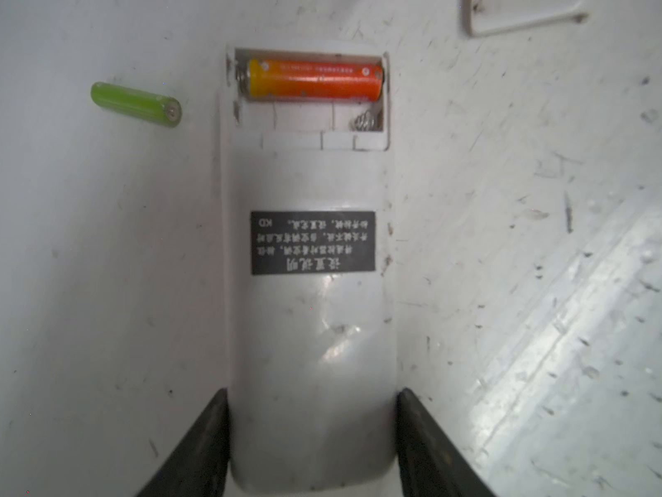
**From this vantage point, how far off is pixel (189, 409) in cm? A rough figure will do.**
12

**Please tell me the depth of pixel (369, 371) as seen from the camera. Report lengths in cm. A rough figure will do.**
9

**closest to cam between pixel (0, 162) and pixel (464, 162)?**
pixel (464, 162)

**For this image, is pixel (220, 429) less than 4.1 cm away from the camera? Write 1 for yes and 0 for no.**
0

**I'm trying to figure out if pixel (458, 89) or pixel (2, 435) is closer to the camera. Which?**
pixel (458, 89)

